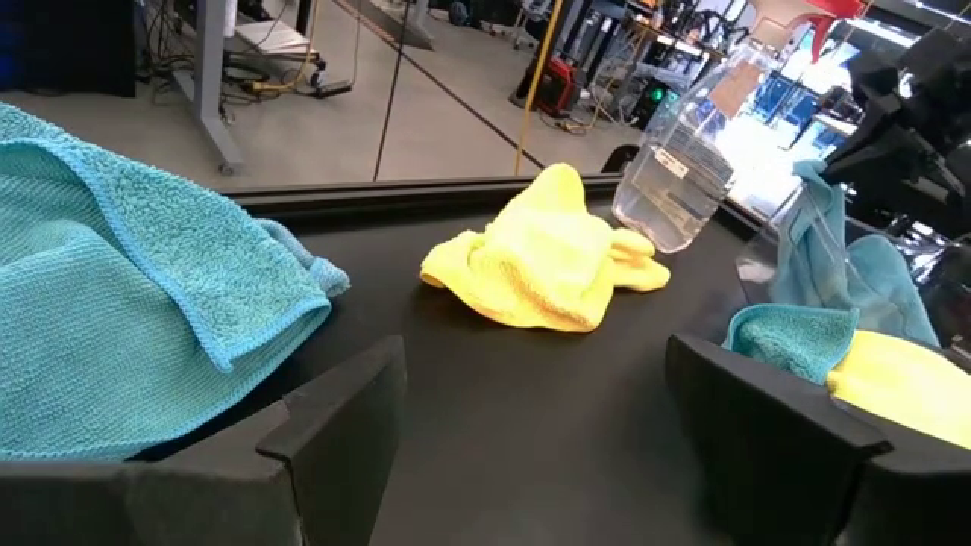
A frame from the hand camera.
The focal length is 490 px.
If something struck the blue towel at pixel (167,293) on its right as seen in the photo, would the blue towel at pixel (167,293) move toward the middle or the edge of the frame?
The edge
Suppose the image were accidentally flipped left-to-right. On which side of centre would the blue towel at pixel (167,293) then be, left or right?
Right
